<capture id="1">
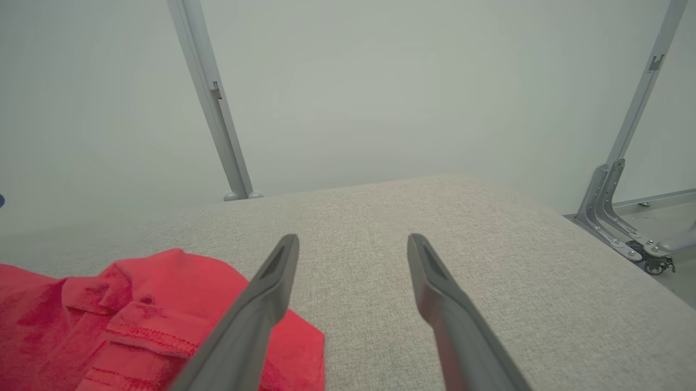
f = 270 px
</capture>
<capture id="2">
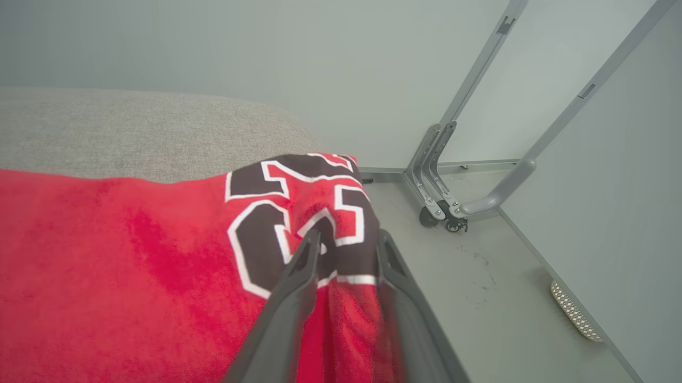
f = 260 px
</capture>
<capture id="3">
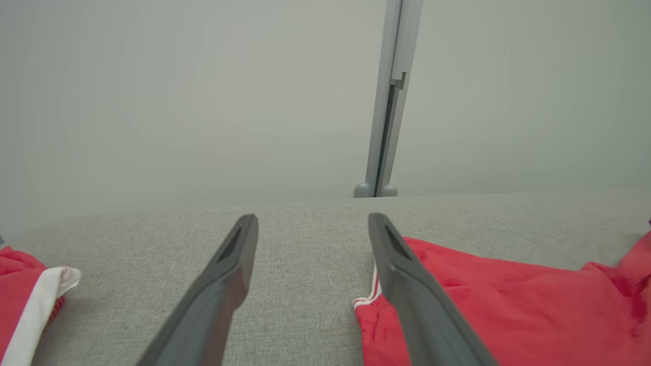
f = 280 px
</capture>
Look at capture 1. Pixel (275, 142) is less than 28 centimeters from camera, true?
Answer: No
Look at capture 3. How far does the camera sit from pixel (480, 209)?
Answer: 37.6 centimeters
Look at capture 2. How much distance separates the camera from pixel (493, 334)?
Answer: 59.9 centimeters
